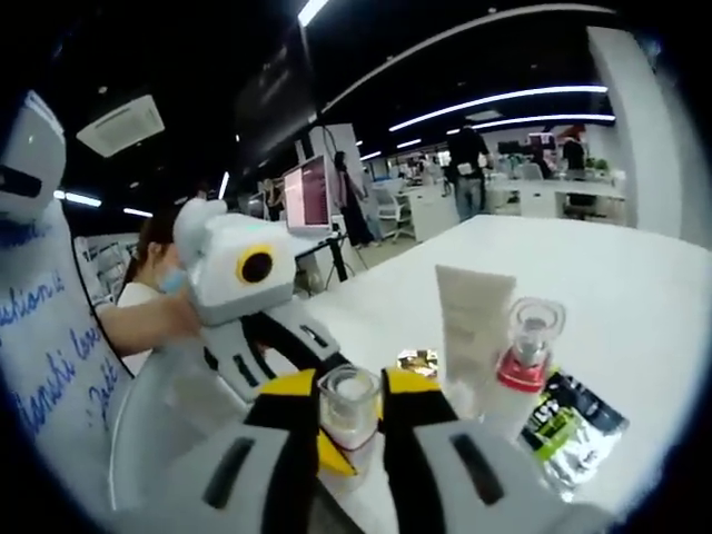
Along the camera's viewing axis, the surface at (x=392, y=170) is 187.3 in out.
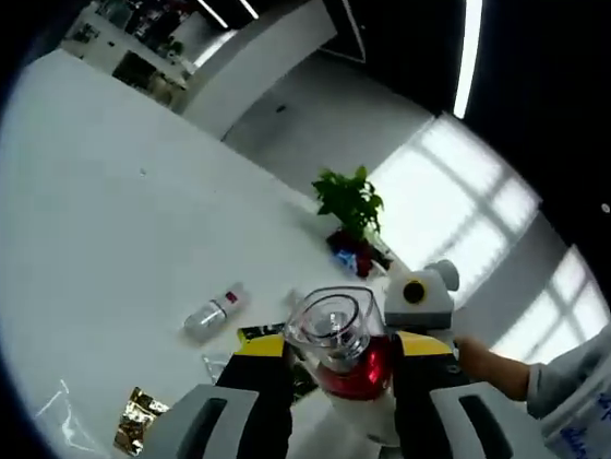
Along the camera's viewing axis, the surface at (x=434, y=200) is 82.0 in out.
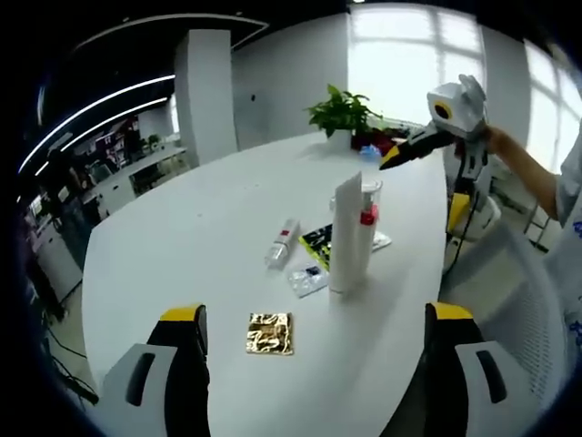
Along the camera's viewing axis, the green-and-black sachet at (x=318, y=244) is 15.0 in out.
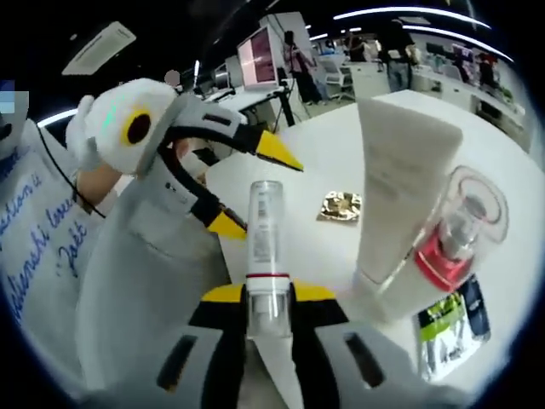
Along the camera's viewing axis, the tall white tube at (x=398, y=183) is 3.0 in out.
